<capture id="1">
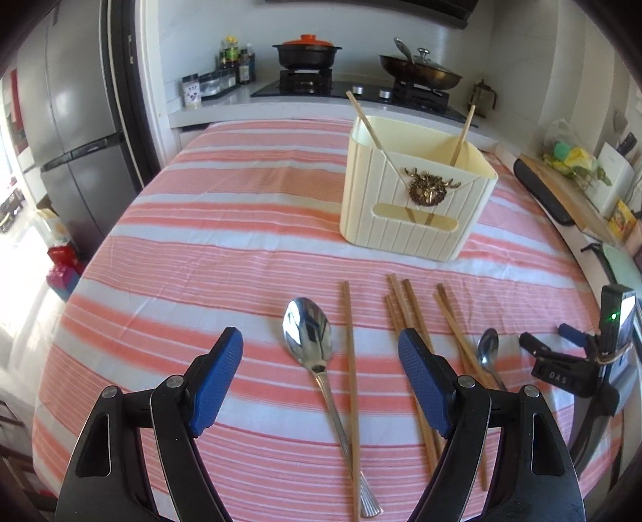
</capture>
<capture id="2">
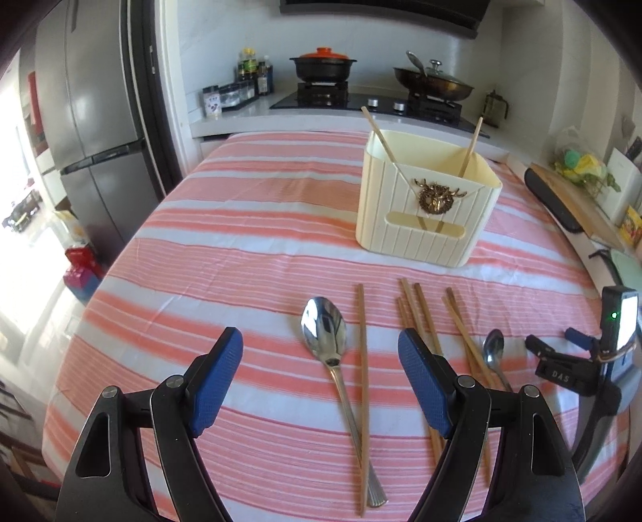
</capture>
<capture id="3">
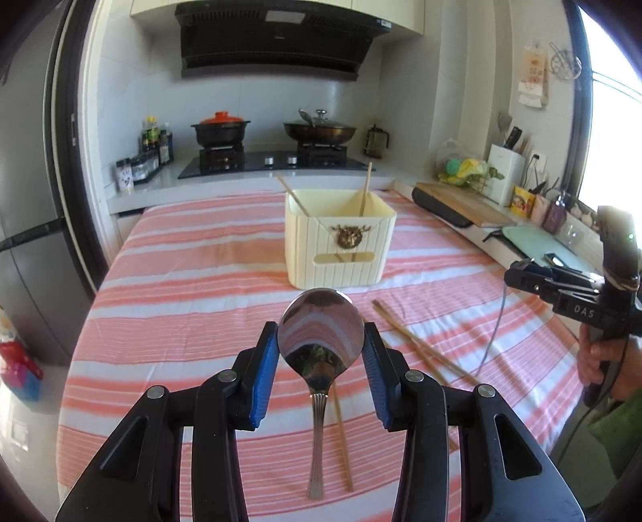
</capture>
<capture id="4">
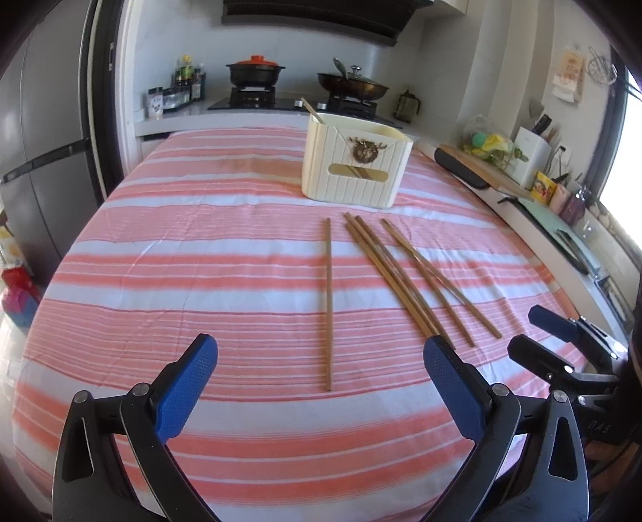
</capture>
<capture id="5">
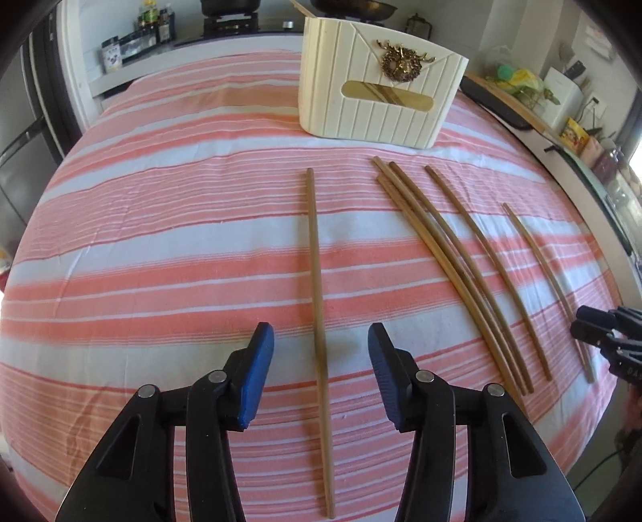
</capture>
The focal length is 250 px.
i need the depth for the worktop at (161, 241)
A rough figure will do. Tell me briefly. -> Depth: 146 millimeters.
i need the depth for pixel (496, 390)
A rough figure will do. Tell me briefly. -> Roughly 62 millimeters.
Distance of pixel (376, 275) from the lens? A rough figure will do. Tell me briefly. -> Pixel (376, 275) sits about 151 millimeters away.
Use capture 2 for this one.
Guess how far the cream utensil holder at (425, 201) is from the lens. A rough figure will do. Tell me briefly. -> It's 238 millimeters away.
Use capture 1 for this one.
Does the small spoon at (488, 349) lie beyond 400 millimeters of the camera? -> No.
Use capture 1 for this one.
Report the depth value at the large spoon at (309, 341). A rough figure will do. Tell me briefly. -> I'd say 200 millimeters.
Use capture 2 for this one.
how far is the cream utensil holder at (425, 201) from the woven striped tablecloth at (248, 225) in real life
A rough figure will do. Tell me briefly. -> I'd say 238 millimeters.
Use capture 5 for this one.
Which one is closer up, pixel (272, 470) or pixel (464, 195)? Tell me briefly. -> Looks like pixel (272, 470).
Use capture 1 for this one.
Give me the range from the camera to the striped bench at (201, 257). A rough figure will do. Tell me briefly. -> 270 millimeters or so.
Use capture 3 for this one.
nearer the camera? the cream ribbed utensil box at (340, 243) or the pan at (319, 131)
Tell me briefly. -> It looks like the cream ribbed utensil box is nearer.
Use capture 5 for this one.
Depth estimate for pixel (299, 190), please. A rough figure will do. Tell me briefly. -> About 182 millimeters.
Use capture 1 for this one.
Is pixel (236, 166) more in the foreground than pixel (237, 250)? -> No.
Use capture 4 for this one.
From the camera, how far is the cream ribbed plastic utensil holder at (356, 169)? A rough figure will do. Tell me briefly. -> The depth is 357 millimeters.
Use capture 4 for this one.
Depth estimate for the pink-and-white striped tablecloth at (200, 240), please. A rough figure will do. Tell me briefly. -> The camera is 276 millimeters from the pink-and-white striped tablecloth at (200, 240).
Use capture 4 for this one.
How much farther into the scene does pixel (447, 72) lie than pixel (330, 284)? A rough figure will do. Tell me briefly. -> by 535 millimeters
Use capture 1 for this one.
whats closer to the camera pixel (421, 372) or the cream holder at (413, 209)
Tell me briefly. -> It looks like pixel (421, 372) is nearer.
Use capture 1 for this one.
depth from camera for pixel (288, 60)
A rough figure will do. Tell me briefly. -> Somewhere near 642 millimeters.
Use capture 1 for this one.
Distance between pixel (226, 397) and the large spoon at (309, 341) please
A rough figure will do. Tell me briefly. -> roughly 87 millimeters
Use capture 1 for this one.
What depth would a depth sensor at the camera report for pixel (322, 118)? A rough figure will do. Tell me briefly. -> The camera is 583 millimeters from pixel (322, 118).
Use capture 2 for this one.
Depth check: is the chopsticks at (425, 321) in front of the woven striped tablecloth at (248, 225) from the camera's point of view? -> Yes.
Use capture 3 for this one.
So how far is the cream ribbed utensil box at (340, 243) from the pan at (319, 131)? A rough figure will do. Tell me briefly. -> They're about 706 millimeters apart.
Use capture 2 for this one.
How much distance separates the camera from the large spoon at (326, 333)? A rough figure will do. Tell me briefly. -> It's about 219 millimeters away.
